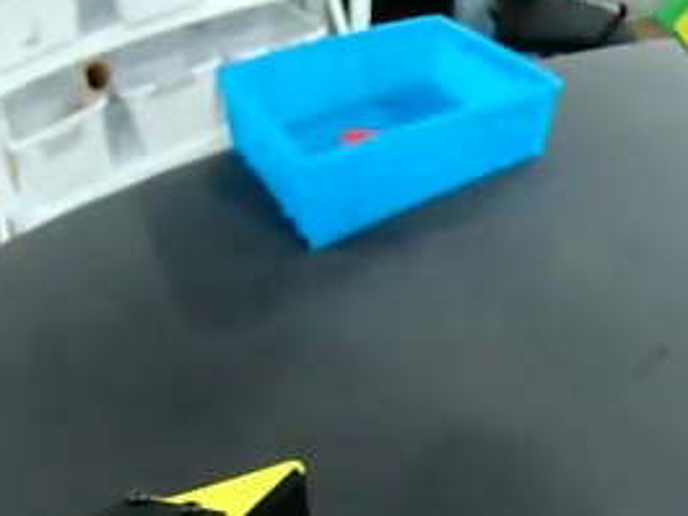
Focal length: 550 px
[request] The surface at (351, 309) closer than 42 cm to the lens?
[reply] Yes
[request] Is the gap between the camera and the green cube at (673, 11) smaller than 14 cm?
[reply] No
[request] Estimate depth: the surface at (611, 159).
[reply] Around 43.8 cm
